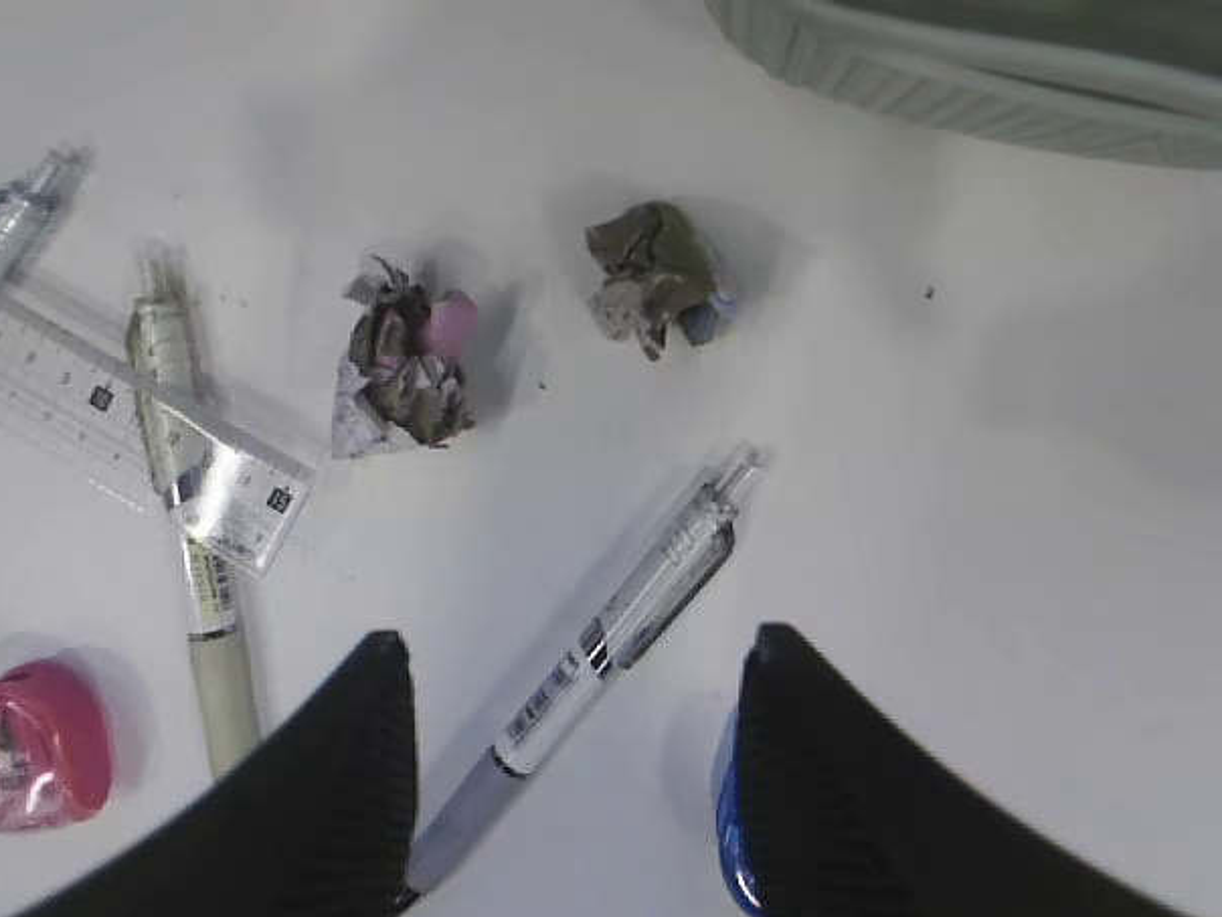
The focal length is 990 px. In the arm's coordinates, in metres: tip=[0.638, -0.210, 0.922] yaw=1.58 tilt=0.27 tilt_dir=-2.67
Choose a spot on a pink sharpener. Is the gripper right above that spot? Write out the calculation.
Pink sharpener: at (23, 749)
Going straight down, the gripper lands at: (621, 457)
Gap right in the picture ≈ -0.147 m
Gap up in the picture ≈ -0.072 m
Picture right, in the arm's axes = (cos(yaw), sin(yaw)) = (cos(1.58), sin(1.58)) = (-0.009, 1.000)
Picture up, in the arm's axes = (-sin(yaw), cos(yaw)) = (-1.000, -0.009)
Move = gap right * picture right + gap up * picture up = -0.147 * (-0.009, 1.000) + (-0.072) * (-1.000, -0.009) = (0.073, -0.146) m
New position = tip + move = (0.638, -0.210) + (0.073, -0.146) = (0.711, -0.356) m
Length of the move = sqrt(0.073^2 + (-0.146)^2) = 0.163 m
Lined up (within 0.02 m)? 0.163 >= 0.02, so no
